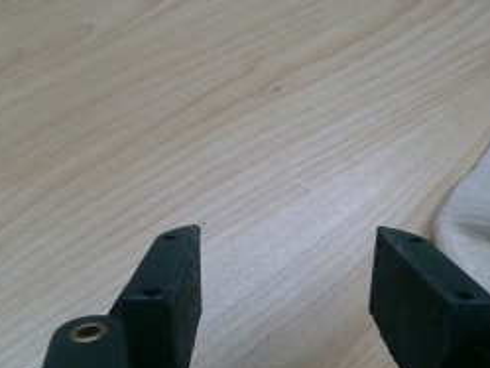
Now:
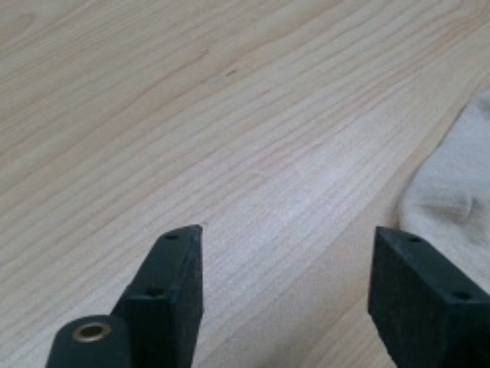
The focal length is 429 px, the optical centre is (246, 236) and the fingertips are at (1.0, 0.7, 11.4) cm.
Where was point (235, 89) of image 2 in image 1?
[279, 105]
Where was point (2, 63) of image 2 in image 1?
[62, 68]
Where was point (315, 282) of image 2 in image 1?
[353, 288]
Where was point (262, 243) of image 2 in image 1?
[303, 248]
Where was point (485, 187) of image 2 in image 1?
out of view
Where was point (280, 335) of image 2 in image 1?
[318, 335]
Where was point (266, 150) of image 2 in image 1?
[308, 163]
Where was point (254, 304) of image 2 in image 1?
[295, 304]
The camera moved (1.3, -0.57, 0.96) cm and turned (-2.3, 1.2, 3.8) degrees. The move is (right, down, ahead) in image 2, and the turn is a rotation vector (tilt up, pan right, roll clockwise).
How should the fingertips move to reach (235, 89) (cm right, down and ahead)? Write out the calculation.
Same point in image 1: (279, 105)
Lens distortion: small
Without the rotation = (279, 105) rotated by (2.3, -1.2, -3.8) degrees = (261, 84)
Shift in x = 261 - 235 = 26 px
Pixels from centre = 261 - 246 = 15 px
Depth = (focal length * move right - pixels from centre * move ahead) / shift = (429 * 1.3 - 15 * 0.96) / 26 = (557.7 - 14.4) / 26 = 543.3 / 26 = 20.9 cm
Right of the camera = (x - centre x) * depth / focal length = (235 - 246) * 20.9 / 429 = -0.5 cm
Down from the camera = (y - centre y) * depth / focal length = (89 - 236) * 20.9 / 429 = -7.2 cm
Offset = (right, down, depth) - fingertips = (-0.5, -7.2, 20.9) - (1.0, 0.7, 11.4) = (-1.5, -7.9, 9.5) cm
Would closing now pinch that exact spot? no
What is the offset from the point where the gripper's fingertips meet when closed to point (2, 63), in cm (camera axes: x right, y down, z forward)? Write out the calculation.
Same point in image 1: (62, 68)
Lens distortion: small
Without the rotation = (62, 68) rotated by (2.3, -1.2, -3.8) degrees = (37, 59)
Shift in x = 37 - 2 = 35 px
Pixels from centre = 37 - 246 = -209 px
Depth = (focal length * move right - pixels from centre * move ahead) / shift = (429 * 1.3 - (-209) * 0.96) / 35 = (557.7 - (-200.64)) / 35 = 758.34 / 35 = 21.7 cm
Right of the camera ≈ -12.5 cm
Down from the camera ≈ -8.8 cm
Offset = (right, down, depth) - fingertips = (-12.5, -8.8, 21.7) - (1.0, 0.7, 11.4) = (-13.5, -9.5, 10.3) cm
Would closing now pinch that exact spot? no
